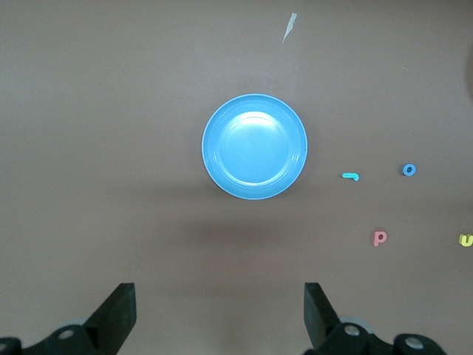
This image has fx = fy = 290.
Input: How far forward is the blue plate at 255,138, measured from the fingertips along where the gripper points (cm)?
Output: Roughly 39.4cm.
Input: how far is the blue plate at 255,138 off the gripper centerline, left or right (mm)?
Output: 41mm to the right.
